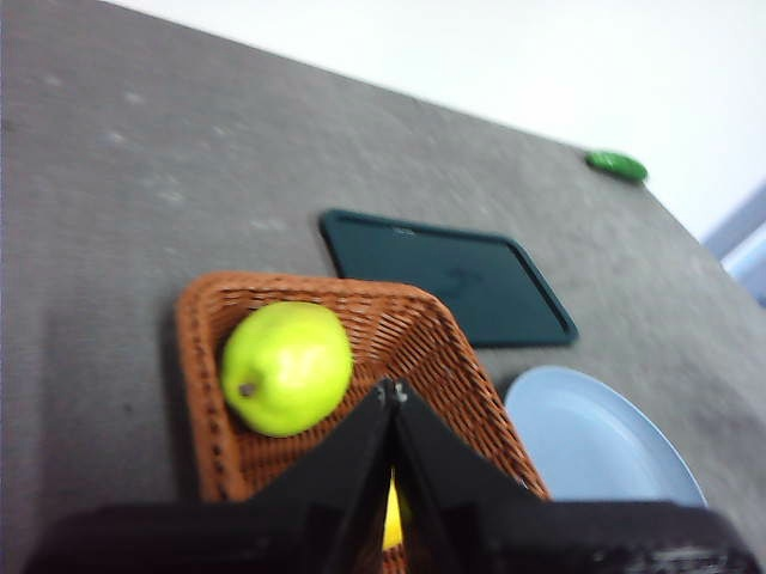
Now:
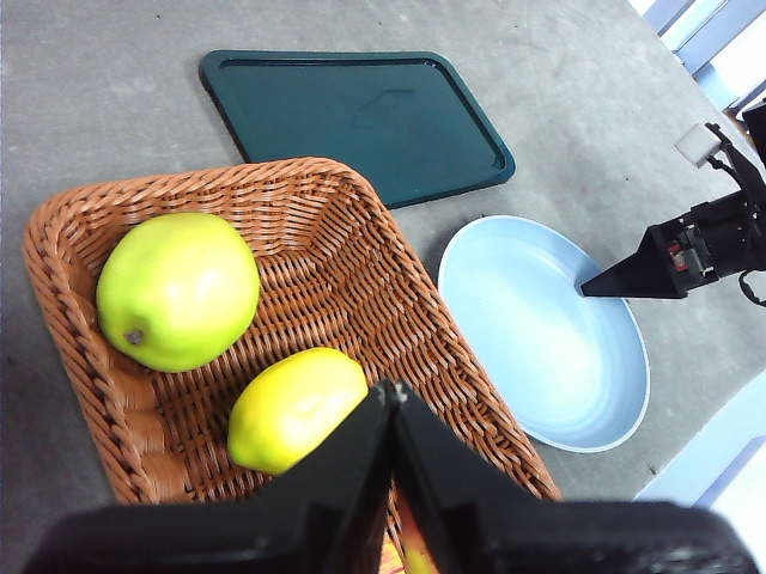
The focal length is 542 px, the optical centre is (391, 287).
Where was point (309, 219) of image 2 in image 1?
[393, 336]
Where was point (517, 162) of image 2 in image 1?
[580, 333]
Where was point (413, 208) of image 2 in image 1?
[481, 352]
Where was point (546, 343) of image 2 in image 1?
hidden
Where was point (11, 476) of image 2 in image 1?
[105, 504]
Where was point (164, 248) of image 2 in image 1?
[286, 320]
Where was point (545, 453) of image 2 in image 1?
out of view
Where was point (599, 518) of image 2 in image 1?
on the gripper
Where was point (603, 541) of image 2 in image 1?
on the gripper
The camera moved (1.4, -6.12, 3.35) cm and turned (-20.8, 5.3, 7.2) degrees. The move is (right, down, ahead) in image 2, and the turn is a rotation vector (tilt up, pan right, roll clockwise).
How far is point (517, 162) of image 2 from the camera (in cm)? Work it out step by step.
Match in image 1: (580, 333)
Lens distortion: small
Corrected for the turn = (580, 333) rotated by (20.8, -5.3, -7.2) degrees = (524, 112)
Disparity in y = 112 − 162 = -50 px
Pixels from centre = 112 − 287 = -175 px
Depth = (focal length × move down − pixels from centre × move ahead) / disparity = (542 × (-6.12) − (-175) × 3.35) / (-50) = (-3317.04 − (-586.25)) / (-50) = -2730.79 / (-50) = 54.6 cm
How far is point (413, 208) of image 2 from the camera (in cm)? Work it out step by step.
Match in image 1: (481, 352)
Lens distortion: small
Corrected for the turn = (481, 352) rotated by (20.8, -5.3, -7.2) degrees = (426, 144)
Disparity in y = 144 − 208 = -64 px
Pixels from centre = 144 − 287 = -143 px
Depth = (focal length × move down − pixels from centre × move ahead) / disparity = (542 × (-6.12) − (-143) × 3.35) / (-64) = (-3317.04 − (-479.05)) / (-64) = -2837.99 / (-64) = 44.3 cm
